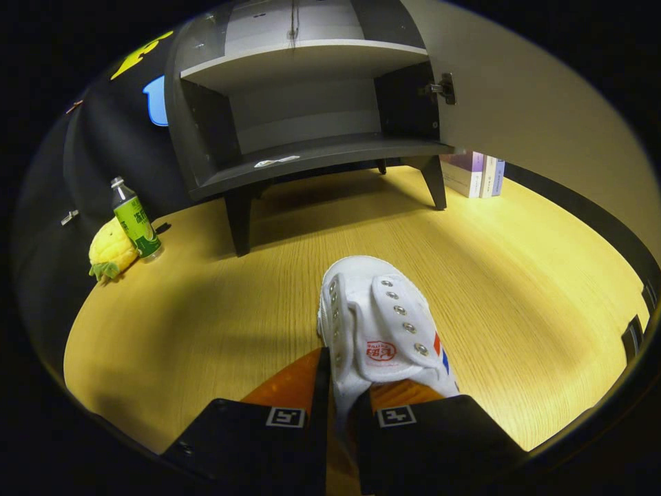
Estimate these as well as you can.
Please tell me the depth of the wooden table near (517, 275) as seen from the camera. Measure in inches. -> The wooden table near (517, 275) sits about 7.5 in away.
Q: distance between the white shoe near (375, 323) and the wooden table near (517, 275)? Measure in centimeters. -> Best guess: 19.9 cm.
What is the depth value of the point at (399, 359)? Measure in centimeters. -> Roughly 10.0 cm.
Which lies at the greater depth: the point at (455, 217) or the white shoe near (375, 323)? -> The point at (455, 217) is more distant.
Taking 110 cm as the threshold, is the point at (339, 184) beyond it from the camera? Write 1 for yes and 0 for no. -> 0
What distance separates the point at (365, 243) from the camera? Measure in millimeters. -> It's roughly 291 mm from the lens.
